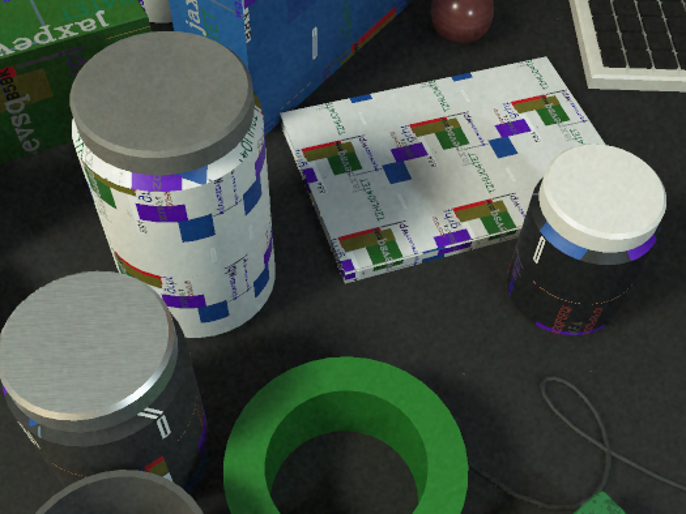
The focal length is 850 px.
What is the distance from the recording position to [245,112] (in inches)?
14.94

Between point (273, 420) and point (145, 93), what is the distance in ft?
0.530

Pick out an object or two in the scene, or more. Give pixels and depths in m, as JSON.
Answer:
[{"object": "jar", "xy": [105, 380], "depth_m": 0.336}, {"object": "ball", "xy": [461, 11], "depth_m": 0.601}]

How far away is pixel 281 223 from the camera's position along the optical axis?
0.535m

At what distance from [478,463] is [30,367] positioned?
231mm

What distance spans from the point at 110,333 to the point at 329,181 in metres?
0.226

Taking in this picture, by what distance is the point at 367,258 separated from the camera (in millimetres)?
507

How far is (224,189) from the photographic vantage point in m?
0.390

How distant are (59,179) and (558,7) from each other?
15.59 inches

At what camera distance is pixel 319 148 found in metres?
0.558

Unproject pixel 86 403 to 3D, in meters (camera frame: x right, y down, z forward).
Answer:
(-0.098, 0.057, 0.330)

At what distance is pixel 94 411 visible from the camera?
12.93 inches

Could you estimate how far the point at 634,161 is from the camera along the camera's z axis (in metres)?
0.442

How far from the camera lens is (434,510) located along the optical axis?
1.246ft

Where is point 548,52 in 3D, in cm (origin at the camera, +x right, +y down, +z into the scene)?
(15.4, -15.3, 63.5)
